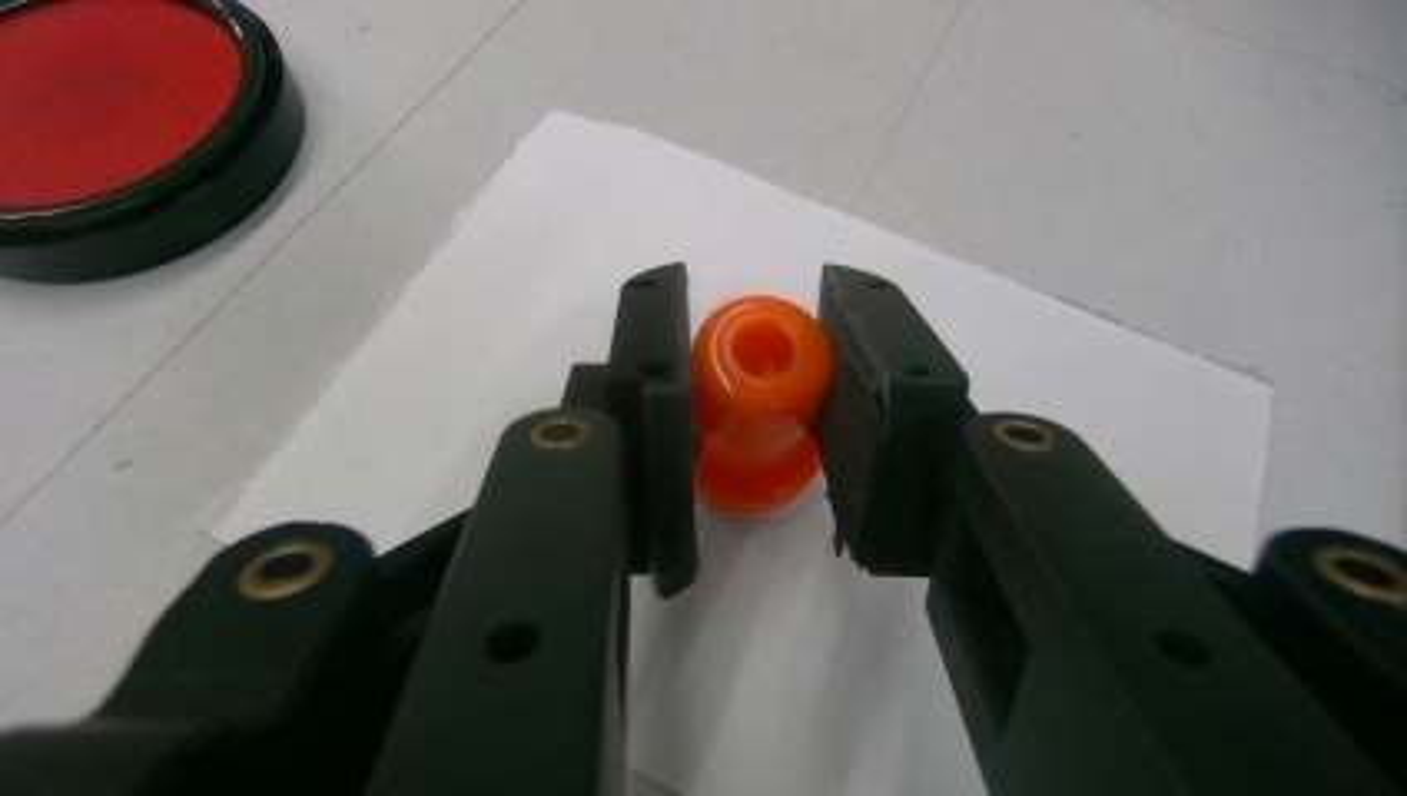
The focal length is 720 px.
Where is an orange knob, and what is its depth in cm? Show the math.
Pixel: (758, 346)
Opposite edges: (763, 296), (763, 512)
Size in pixels = 512 - 296 = 216 px
True size ≈ 3.2 cm
Depth = focal length × true size / size in pixels = 720 × 3.2 / 216 = 10.7 cm
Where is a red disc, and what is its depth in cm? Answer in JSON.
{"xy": [124, 67], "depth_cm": 13.5}
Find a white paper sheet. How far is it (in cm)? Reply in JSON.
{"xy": [788, 681], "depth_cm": 10.5}
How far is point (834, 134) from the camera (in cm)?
15.5
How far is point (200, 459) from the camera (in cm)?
11.4
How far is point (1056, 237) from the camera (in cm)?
14.6
